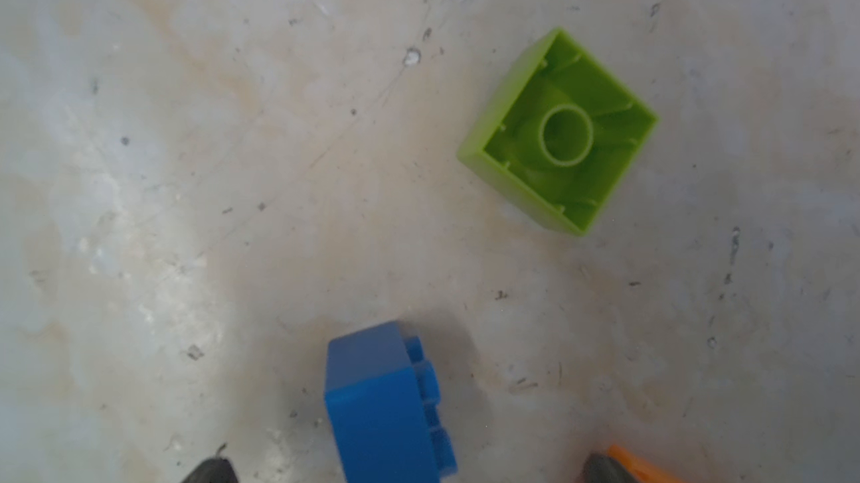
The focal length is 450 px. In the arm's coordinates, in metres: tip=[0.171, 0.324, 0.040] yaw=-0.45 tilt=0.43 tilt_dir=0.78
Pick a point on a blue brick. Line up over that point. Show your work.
Blue brick: pixel (382, 397)
Going straight down, the gripper lands at: (414, 469)
Offset right in the image: about -0.006 m
Offset up in the image: about 0.016 m
Image right, in the arm's axes = (cos(yaw), sin(yaw)) = (cos(-0.45), sin(-0.45)) = (0.900, -0.435)
Image up, in the arm's axes = (-sin(yaw), cos(yaw)) = (0.435, 0.900)
Move = offset right * image right + offset up * image up = -0.006 * (0.900, -0.435) + 0.016 * (0.435, 0.900) = (0.002, 0.017) m
New position = tip + move = (0.171, 0.324) + (0.002, 0.017) = (0.173, 0.341) m
Length of the move = sqrt(0.002^2 + 0.017^2) = 0.017 m
Lined up to begin with (within 0.02 m)? 0.017 < 0.02, so yes
